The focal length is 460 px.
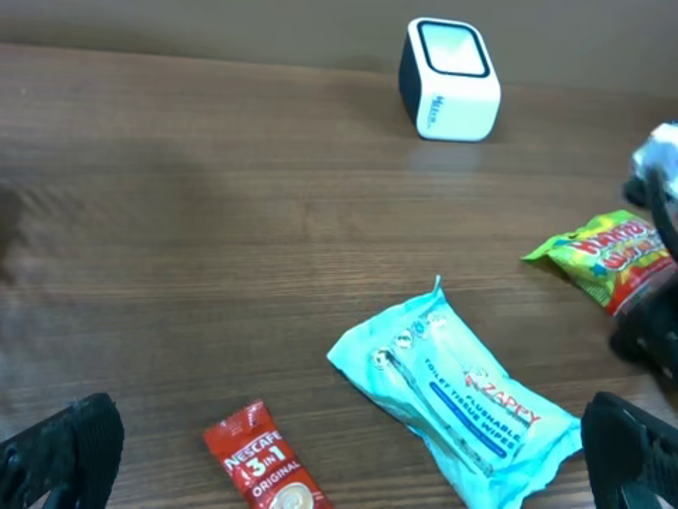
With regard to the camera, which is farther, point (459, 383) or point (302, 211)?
point (302, 211)

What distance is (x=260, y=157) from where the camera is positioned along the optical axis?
42.2 cm

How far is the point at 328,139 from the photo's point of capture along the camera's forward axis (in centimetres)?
46.4

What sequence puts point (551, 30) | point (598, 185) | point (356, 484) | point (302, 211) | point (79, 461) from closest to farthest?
point (79, 461), point (356, 484), point (302, 211), point (598, 185), point (551, 30)

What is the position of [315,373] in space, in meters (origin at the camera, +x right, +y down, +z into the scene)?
(-0.013, 0.069, 0.267)

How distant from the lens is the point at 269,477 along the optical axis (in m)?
0.211

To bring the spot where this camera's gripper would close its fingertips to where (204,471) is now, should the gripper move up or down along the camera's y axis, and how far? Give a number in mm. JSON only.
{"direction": "down", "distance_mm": 70}

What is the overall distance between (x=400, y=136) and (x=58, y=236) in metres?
0.327

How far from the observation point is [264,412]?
23.9cm

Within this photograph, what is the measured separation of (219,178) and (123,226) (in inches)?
3.53

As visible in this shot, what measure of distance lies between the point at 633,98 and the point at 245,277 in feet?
2.233

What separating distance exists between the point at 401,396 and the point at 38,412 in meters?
0.182

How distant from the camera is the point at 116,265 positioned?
1.010 ft

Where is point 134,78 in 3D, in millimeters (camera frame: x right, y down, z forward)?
(-221, -191, 504)

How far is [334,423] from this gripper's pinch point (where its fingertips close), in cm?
16.1

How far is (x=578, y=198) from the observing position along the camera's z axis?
0.444 m

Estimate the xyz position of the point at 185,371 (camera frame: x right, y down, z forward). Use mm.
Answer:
(-85, 65, 258)

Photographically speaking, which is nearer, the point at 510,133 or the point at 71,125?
the point at 71,125

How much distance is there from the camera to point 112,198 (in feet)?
1.168

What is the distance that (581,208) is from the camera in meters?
0.432

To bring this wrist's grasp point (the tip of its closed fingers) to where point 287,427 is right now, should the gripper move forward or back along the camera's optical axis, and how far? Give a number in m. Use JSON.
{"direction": "forward", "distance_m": 0.146}

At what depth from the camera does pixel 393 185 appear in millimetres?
418

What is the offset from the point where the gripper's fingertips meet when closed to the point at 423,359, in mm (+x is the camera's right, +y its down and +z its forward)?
(43, 24, 154)

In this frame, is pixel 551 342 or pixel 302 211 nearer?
pixel 551 342

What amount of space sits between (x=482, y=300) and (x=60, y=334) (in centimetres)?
26.9

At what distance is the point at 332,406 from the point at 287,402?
2.5 cm

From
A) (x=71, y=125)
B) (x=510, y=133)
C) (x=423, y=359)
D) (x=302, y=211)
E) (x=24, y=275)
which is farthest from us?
(x=510, y=133)
